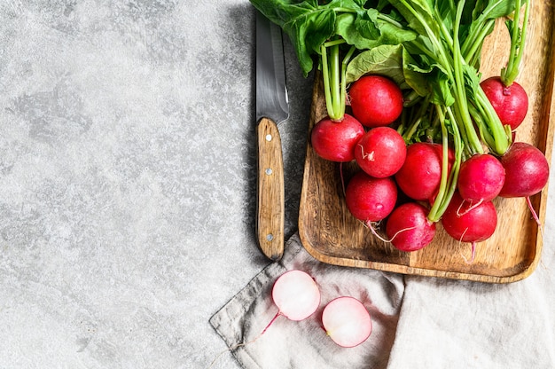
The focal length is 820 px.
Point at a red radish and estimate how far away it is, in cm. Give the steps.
Location: (524, 173)
Edge pixels: (522, 142), (538, 224)
Span in pixels = √((538 − 522)² + (224 − 142)²) = 84 px
Physical span ≈ 6.2 cm
Distance = focal length × physical span ÷ span in pixels = 820 × 6.2 ÷ 84 = 60.5 cm
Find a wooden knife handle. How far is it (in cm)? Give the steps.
Location: (270, 191)
Edge pixels: (267, 118), (272, 260)
Span in pixels = √((272 − 267)² + (260 − 118)²) = 142 px
Physical span ≈ 11.4 cm
Distance = focal length × physical span ÷ span in pixels = 820 × 11.4 ÷ 142 = 65.8 cm
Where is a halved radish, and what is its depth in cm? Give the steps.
Location: (347, 321)
Edge pixels: (330, 302), (363, 341)
Span in pixels = √((363 − 330)² + (341 − 302)²) = 51 px
Physical span ≈ 4.1 cm
Distance = focal length × physical span ÷ span in pixels = 820 × 4.1 ÷ 51 = 65.9 cm
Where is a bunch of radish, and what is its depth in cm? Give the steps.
Location: (424, 169)
Edge pixels: (310, 137), (537, 192)
Span in pixels = √((537 − 310)² + (192 − 137)²) = 234 px
Physical span ≈ 17.4 cm
Distance = focal length × physical span ÷ span in pixels = 820 × 17.4 ÷ 234 = 61.0 cm
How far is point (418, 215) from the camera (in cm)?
61.7
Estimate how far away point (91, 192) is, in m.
0.679
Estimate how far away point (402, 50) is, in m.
0.597
